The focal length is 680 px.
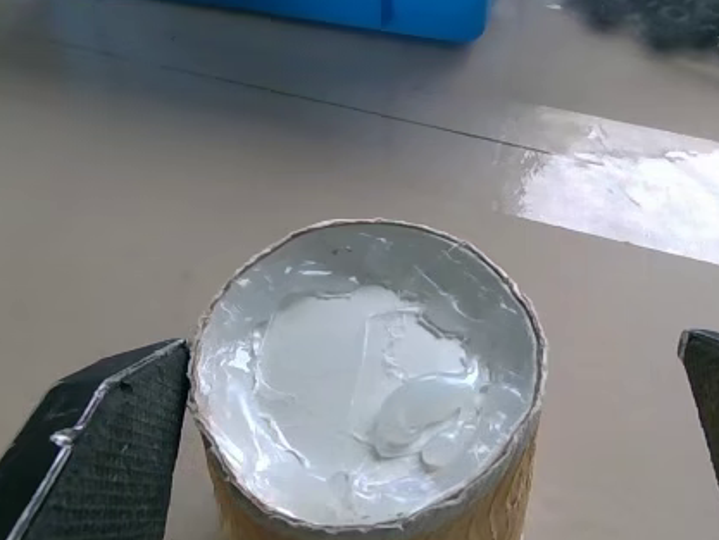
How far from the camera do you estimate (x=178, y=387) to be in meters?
0.106

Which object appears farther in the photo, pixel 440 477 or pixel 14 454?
pixel 440 477

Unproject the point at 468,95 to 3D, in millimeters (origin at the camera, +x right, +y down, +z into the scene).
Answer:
(42, -67, 262)

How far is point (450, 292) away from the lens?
11.6cm

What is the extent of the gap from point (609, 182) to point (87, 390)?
20.0 centimetres

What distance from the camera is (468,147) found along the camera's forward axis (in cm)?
24.6

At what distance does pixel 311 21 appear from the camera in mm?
298

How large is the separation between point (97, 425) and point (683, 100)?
252mm

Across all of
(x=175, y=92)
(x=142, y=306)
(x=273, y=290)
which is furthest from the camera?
(x=175, y=92)

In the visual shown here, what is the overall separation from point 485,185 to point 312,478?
157mm

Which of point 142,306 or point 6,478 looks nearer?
point 6,478

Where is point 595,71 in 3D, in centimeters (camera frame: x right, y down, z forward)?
(9.4, -7.9, 27.0)

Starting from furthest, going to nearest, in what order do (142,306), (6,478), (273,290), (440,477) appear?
1. (142,306)
2. (273,290)
3. (440,477)
4. (6,478)

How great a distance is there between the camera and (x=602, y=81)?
0.870ft

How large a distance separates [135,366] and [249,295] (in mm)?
35

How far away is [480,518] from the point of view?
4.15 inches

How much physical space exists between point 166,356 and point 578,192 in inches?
6.69

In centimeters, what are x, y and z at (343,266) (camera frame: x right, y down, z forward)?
(-0.3, -0.1, 12.0)

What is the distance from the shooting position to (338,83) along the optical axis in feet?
0.886

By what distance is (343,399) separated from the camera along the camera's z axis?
4.13 inches

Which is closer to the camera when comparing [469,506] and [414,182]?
[469,506]

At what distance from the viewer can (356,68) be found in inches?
10.84

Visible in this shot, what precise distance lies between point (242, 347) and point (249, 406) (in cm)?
1.1
